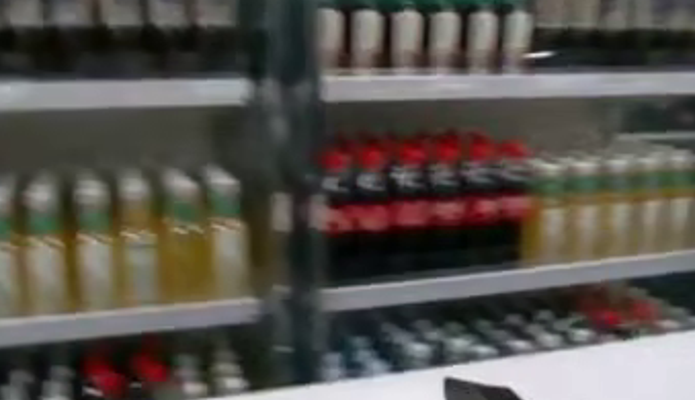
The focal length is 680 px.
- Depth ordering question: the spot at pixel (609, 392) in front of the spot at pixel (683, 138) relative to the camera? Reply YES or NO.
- YES
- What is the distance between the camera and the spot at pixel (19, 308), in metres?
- Its depth is about 1.00m.
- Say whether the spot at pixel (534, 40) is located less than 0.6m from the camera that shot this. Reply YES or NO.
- NO
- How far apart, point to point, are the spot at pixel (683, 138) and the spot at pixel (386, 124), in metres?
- About 0.67m.
